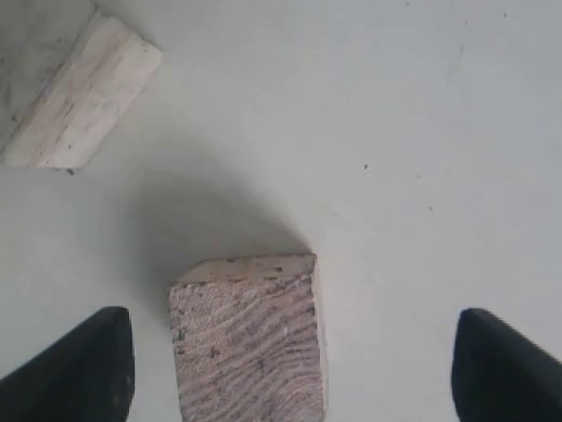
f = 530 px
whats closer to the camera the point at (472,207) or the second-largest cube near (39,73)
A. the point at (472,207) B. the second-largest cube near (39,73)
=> B
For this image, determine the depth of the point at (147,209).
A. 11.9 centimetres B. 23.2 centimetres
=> B
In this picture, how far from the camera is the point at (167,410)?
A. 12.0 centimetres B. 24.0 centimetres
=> B
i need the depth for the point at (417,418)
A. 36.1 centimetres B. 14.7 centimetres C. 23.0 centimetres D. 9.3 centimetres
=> C
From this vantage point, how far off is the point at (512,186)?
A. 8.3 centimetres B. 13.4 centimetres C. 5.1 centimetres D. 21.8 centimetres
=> D
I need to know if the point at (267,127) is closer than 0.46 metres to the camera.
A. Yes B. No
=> A
